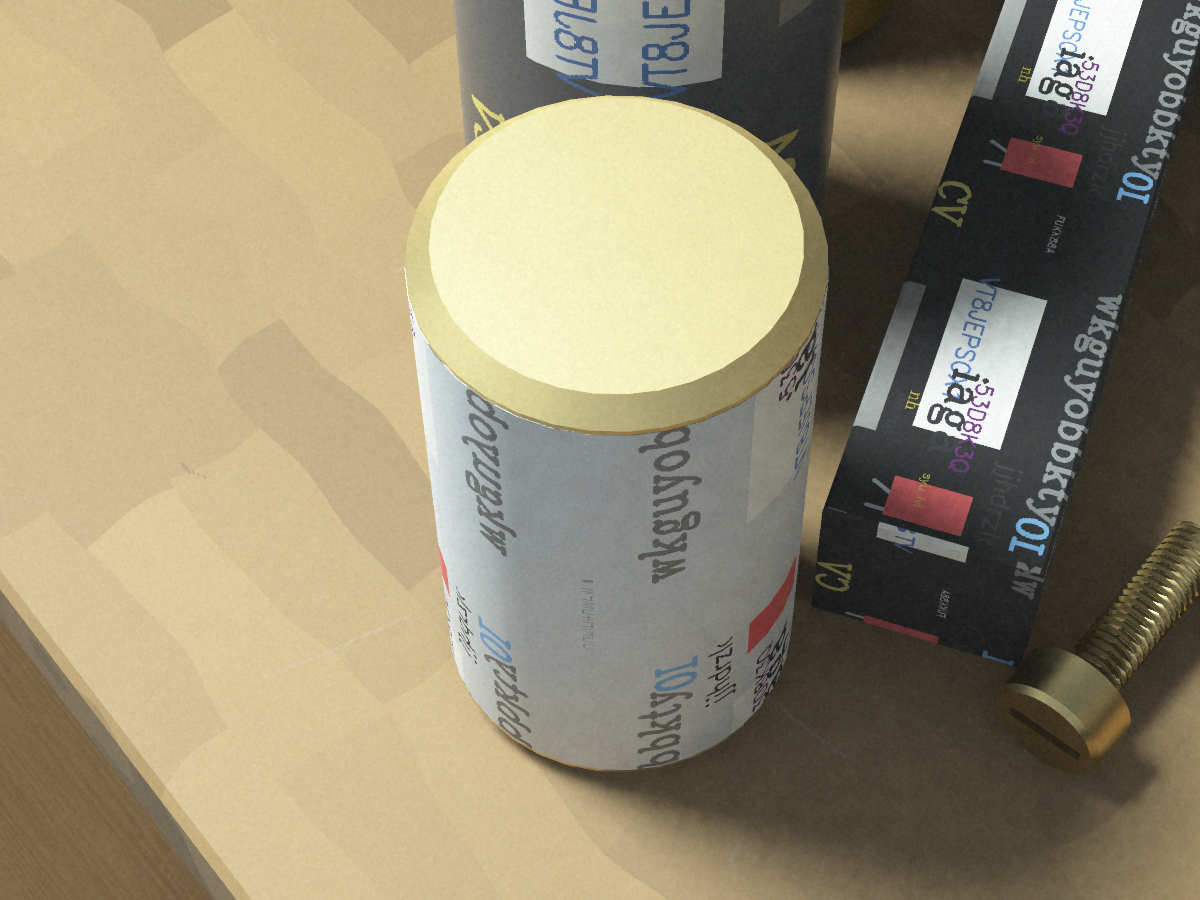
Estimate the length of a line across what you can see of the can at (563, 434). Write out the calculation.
Physical span ≈ 6.3 cm
Endpoints: (425, 434), (811, 434)
Span in pixels = 811 - 425 = 386 px
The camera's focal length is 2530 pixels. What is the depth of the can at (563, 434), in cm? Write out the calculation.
Depth = focal length · physical span / span in pixels = 2530 · 6.3 / 386 = 41.3 cm
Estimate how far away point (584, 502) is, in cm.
39.3
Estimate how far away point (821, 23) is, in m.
0.450
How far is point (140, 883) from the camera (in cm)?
141.8
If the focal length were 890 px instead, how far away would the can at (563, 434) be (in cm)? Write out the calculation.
Depth = focal length · physical span / span in pixels = 890 · 6.3 / 386 = 14.5 cm
